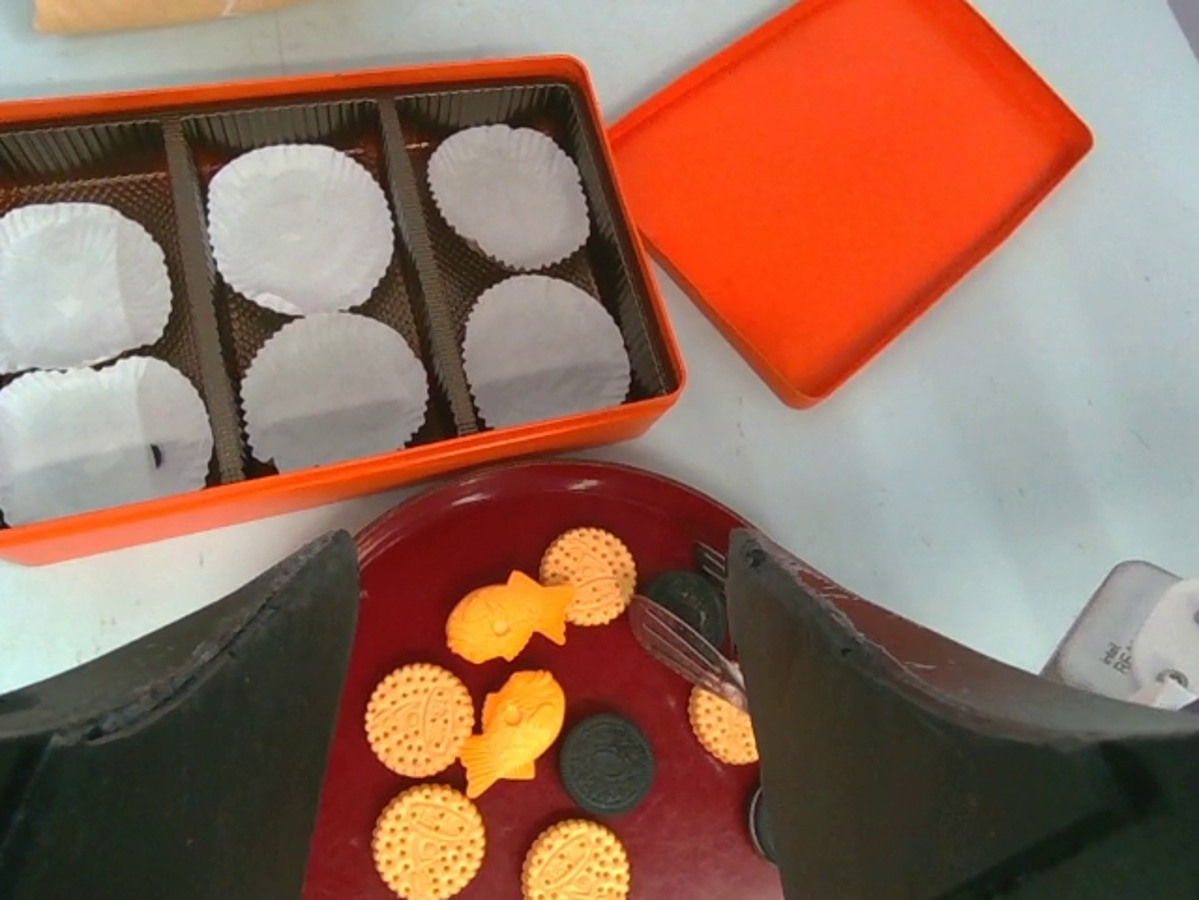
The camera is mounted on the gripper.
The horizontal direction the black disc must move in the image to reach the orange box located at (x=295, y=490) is left.
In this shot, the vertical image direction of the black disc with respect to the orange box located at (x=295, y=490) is down.
